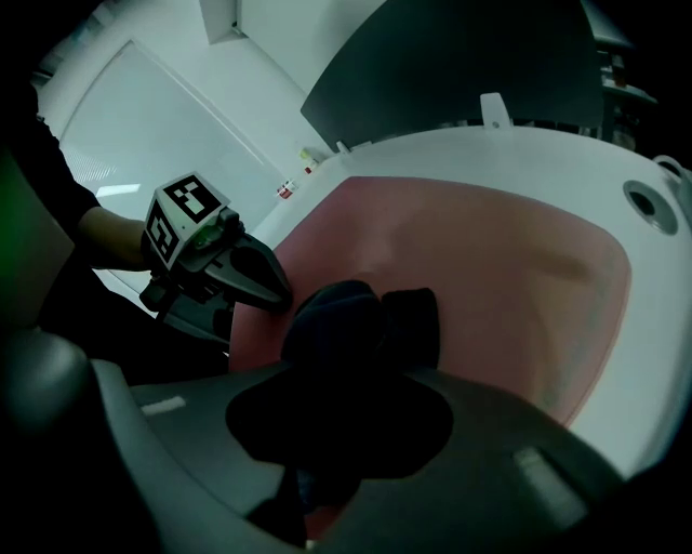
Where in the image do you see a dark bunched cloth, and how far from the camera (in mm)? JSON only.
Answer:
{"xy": [358, 319], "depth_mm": 107}

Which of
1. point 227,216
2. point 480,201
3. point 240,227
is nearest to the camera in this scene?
point 480,201

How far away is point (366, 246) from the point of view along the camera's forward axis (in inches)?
7.01

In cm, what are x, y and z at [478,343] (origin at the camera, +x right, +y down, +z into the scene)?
(7.5, 3.9, 7.5)

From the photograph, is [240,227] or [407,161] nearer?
[240,227]

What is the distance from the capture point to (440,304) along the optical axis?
10.5 cm

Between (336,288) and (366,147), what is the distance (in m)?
0.511

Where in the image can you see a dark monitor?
(453, 65)

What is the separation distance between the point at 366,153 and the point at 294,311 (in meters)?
0.455

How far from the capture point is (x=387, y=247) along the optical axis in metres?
0.158

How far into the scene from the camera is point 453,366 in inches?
3.02

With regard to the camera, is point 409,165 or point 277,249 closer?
point 409,165

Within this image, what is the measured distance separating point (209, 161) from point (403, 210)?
3.211 ft

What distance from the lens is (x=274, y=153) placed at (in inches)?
26.35

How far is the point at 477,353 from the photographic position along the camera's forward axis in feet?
0.237

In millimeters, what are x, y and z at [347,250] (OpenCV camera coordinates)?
(2, -29, 195)

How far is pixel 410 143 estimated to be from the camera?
27.4 centimetres

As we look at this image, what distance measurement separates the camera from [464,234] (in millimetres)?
114

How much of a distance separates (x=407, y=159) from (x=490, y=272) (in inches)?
9.84
